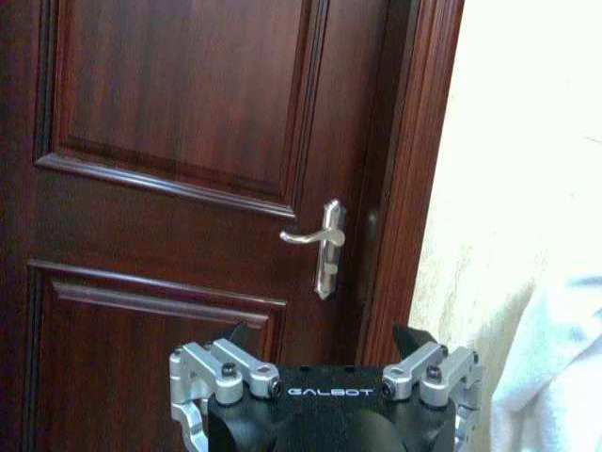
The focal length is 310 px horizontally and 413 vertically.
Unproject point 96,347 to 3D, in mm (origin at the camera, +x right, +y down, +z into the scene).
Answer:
(-381, 165, 558)

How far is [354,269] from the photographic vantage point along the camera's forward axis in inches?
23.04

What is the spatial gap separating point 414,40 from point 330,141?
18.6cm

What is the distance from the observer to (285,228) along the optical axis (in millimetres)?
580

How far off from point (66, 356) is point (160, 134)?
1.145 ft

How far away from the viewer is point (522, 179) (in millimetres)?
552

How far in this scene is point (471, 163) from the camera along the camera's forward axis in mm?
532

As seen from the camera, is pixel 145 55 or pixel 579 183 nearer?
pixel 145 55

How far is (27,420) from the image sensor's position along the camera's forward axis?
559 millimetres

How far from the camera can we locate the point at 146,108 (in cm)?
52.3

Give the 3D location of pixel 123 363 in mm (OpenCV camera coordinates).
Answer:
(-336, 190, 568)

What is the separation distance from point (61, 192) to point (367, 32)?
57.5 centimetres

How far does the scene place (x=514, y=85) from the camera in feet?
1.75

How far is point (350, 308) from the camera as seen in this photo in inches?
22.95

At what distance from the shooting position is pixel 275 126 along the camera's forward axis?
0.56 meters

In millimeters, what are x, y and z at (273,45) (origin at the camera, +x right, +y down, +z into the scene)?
(-55, -241, 542)

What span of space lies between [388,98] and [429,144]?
98 millimetres

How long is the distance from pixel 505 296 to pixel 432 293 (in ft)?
0.49

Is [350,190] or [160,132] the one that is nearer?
[160,132]

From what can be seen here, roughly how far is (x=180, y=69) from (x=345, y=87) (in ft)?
0.96
